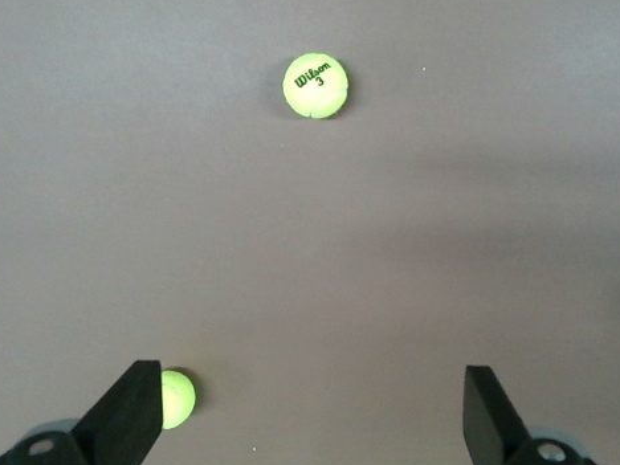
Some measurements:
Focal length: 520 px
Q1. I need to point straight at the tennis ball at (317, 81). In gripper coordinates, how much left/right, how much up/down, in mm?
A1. Left by 20 mm; up by 151 mm.

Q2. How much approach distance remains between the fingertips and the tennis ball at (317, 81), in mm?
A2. ~374 mm.

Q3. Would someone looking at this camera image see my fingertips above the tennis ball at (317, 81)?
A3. No.

